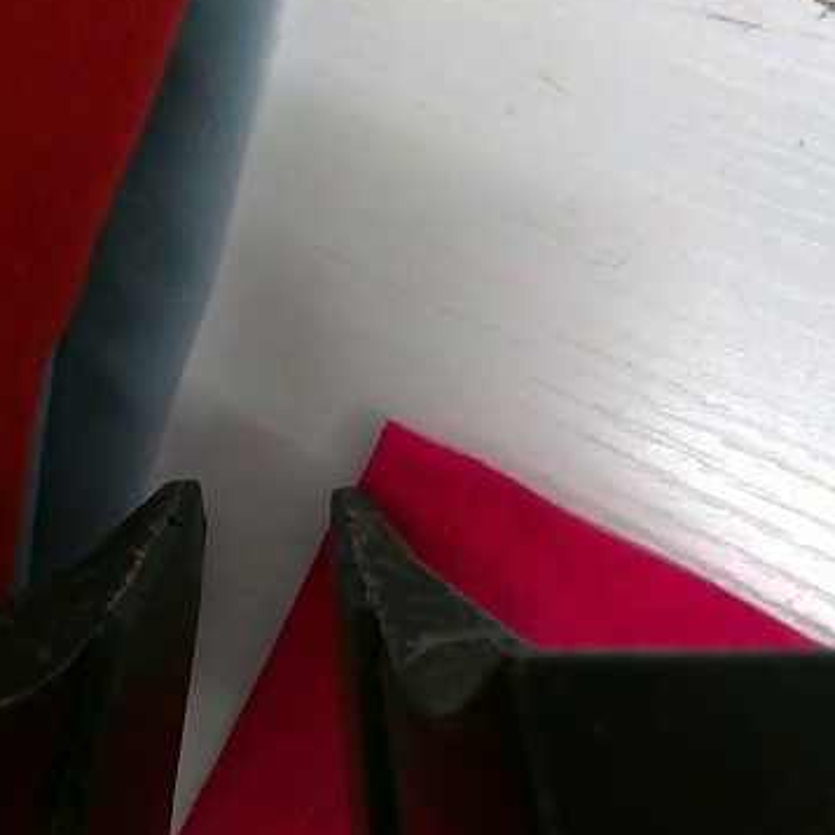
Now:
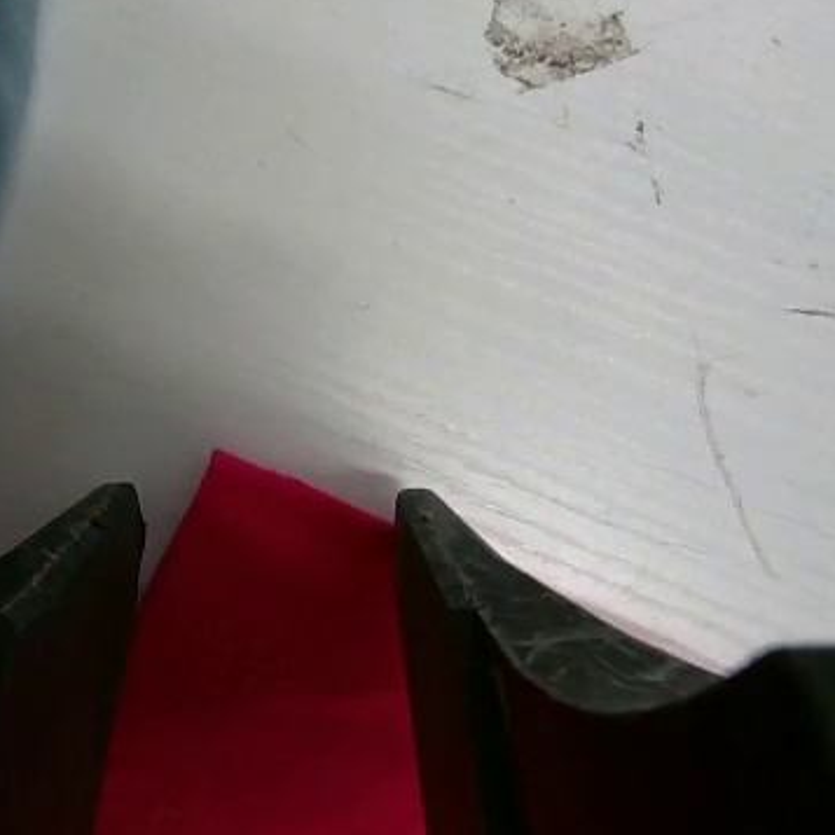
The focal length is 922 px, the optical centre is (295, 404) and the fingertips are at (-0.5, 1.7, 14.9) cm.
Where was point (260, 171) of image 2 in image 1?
[507, 118]
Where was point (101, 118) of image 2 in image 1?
[340, 65]
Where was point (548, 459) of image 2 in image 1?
[830, 442]
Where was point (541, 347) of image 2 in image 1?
[829, 312]
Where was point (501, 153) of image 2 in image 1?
[793, 88]
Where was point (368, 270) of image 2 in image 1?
[623, 223]
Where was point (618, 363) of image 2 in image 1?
out of view
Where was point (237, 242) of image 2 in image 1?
[477, 194]
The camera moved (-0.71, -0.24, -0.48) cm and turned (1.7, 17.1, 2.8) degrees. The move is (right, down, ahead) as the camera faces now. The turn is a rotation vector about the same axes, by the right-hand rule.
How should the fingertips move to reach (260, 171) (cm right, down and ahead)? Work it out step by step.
In image 1: (507, 118)
Lens distortion: small
With the camera's turn undone = (507, 118) rotated by (-1.7, -17.1, -2.8) degrees = (214, 150)
Shift in x = 214 - 260 = -46 px
Pixels from centre = 214 - 295 = -81 px
Depth = (focal length * move right - pixels from centre * move ahead) / shift = (922 * (-0.71) - (-81) * (-0.48)) / (-46) = (-654.62 - 38.88) / (-46) = -693.5 / (-46) = 15.1 cm
Right of the camera = (x - centre x) * depth / focal length = (260 - 295) * 15.1 / 922 = -0.6 cm
Down from the camera = (y - centre y) * depth / focal length = (171 - 404) * 15.1 / 922 = -3.8 cm
From the fingertips = (right, down, depth) - fingertips = (-0.6, -3.8, 15.1) - (-0.5, 1.7, 14.9) = (-0.1, -5.5, 0.2) cm
Is that point where the fingertips would close? no
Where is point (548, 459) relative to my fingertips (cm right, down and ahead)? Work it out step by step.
In image 1: (830, 442)
Lens distortion: small, but there's too little parallax to triangulate reliably
Depth ~ 16.0 cm
Right of the camera = (x - centre x) * depth / focal length = (548 - 295) * 16.0 / 922 = 4.4 cm
Down from the camera = (y - centre y) * depth / focal length = (459 - 404) * 16.0 / 922 = 1.0 cm
From the fingertips = (right, down, depth) - fingertips = (4.4, 1.0, 16.0) - (-0.5, 1.7, 14.9) = (4.9, -0.7, 1.1) cm
Is that point where the fingertips would close? maybe
